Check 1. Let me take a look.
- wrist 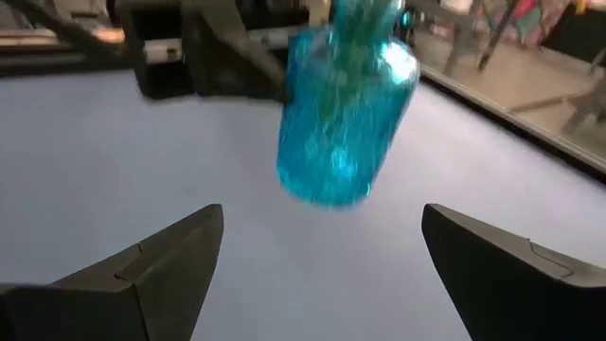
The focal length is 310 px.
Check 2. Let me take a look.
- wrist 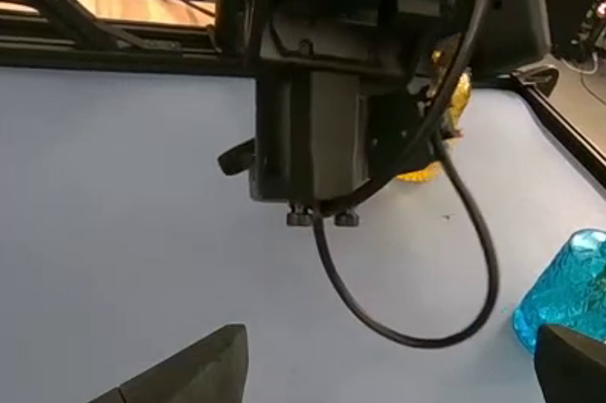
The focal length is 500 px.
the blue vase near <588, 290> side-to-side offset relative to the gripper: 0.14 metres right
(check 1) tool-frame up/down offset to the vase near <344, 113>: 0.03 metres up
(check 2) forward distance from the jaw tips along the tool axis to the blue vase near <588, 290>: 0.20 metres
